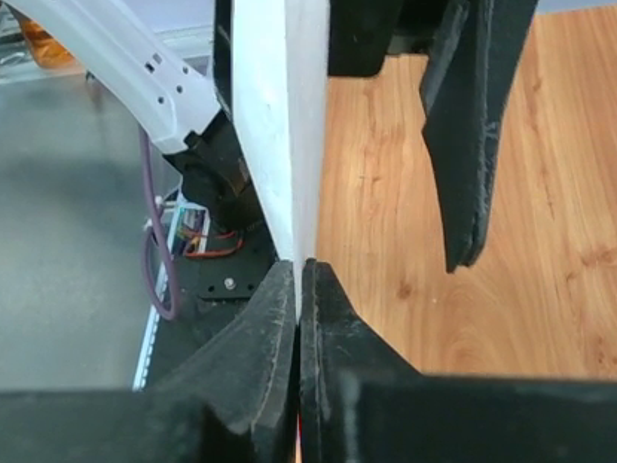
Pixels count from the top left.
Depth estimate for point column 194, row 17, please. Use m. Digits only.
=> 0.835
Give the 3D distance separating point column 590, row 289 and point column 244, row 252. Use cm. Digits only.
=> 31.5
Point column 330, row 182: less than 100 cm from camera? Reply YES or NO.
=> YES
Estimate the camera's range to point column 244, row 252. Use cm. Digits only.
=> 63.1
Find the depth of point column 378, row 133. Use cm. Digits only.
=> 68.7
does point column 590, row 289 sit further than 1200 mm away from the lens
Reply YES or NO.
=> NO
